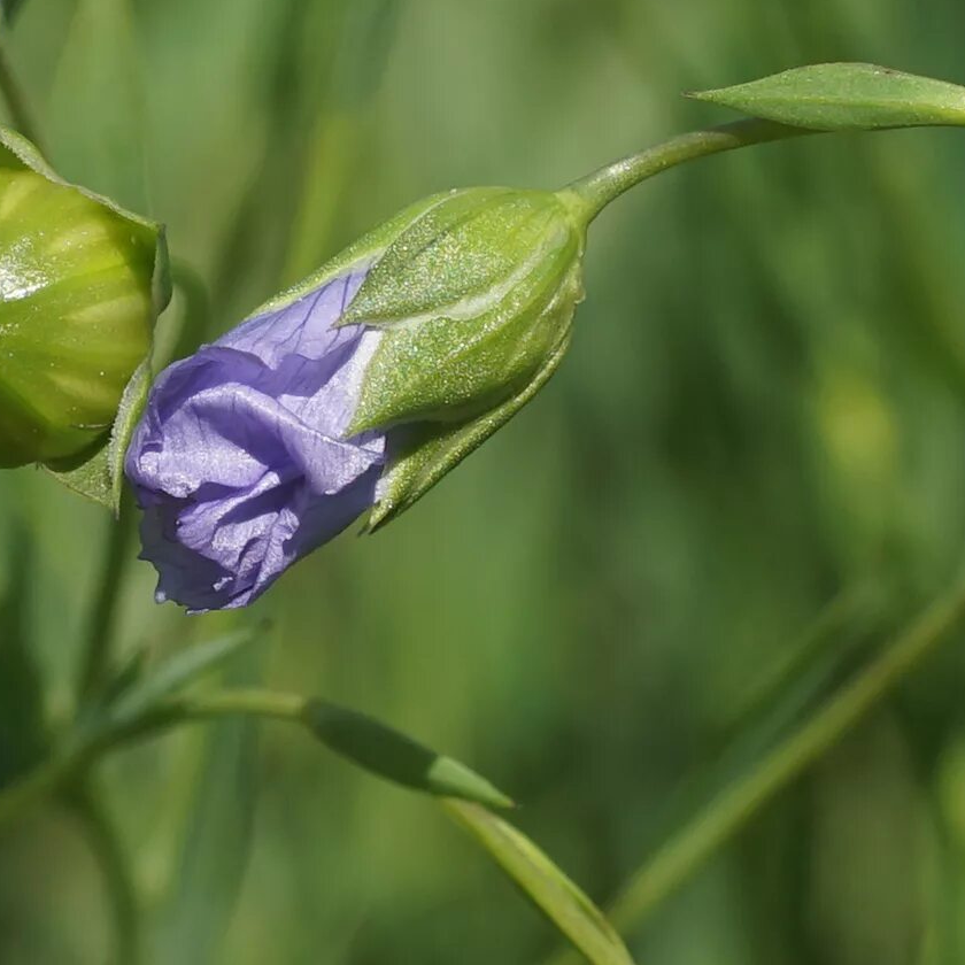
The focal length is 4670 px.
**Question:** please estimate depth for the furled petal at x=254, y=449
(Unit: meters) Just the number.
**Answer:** 0.124

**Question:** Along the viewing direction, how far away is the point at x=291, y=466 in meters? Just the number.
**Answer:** 0.124

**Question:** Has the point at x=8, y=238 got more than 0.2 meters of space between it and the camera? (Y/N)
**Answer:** N.

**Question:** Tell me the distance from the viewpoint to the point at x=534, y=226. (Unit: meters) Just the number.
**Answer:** 0.127

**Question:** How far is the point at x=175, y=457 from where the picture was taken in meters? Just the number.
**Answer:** 0.123

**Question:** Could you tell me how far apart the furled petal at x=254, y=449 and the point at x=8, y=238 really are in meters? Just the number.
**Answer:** 0.009

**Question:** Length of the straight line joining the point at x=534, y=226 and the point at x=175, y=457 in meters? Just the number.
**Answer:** 0.012

